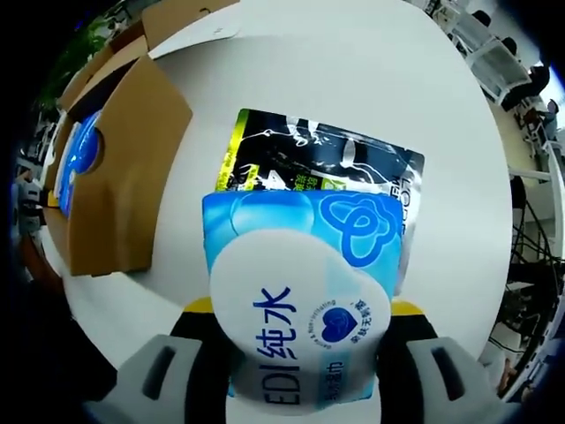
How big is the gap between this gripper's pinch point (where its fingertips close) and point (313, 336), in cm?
6.5

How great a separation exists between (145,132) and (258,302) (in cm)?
13.7

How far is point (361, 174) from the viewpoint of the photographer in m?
0.131

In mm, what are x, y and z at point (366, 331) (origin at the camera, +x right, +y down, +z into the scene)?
(30, 49, 64)

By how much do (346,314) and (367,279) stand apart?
0.016 metres

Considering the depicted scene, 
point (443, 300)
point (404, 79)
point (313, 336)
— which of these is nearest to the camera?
point (313, 336)

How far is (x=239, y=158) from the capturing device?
0.133m

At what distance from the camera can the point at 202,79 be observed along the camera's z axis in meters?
0.149

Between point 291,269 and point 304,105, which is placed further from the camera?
point 304,105

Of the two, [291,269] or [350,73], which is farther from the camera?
[350,73]

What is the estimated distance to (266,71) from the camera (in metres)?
0.147

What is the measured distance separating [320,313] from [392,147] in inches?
5.44

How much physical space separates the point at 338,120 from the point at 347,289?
0.433ft

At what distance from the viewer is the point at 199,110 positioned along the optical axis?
14.4cm

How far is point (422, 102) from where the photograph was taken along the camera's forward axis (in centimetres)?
14.1

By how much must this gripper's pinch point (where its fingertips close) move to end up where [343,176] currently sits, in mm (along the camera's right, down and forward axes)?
(24, -85, 4)

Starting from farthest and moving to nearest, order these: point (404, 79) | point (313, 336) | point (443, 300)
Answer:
point (404, 79) → point (443, 300) → point (313, 336)

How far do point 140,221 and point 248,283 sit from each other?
118mm

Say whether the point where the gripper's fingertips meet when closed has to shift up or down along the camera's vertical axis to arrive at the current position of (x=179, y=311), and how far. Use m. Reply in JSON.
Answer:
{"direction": "down", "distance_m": 0.029}

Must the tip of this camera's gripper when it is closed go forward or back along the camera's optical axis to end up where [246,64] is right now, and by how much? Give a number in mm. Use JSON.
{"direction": "forward", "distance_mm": 22}

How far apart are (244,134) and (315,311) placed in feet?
0.429

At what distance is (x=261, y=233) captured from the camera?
0.066m

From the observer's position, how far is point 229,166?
13.2 centimetres

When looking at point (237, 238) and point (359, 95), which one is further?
point (359, 95)

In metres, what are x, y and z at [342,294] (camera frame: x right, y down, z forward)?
(0.018, 0.030, 0.065)

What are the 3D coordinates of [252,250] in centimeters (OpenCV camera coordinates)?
(-1.5, 1.2, 6.6)

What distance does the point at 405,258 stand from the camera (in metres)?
0.125
